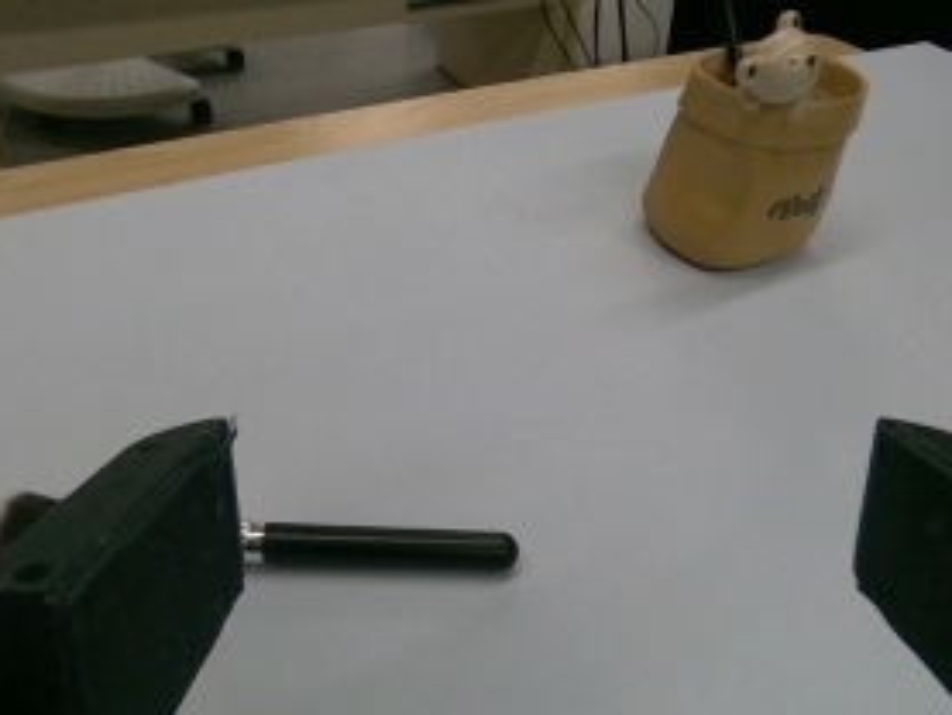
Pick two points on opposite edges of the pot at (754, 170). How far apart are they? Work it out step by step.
Real size ≈ 7.5 cm
Edges: (677, 113), (837, 175)
Apparent size = √((837 - 677)² + (175 - 113)²) = 172 px
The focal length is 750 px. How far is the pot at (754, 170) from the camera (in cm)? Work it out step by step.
Depth = focal length · real size / apparent size = 750 · 7.5 / 172 = 32.7 cm
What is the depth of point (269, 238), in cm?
34.5
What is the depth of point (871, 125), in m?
0.48
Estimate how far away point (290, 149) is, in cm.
44.8
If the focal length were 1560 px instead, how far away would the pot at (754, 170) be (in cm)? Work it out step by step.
Depth = focal length · real size / apparent size = 1560 · 7.5 / 172 = 68.0 cm
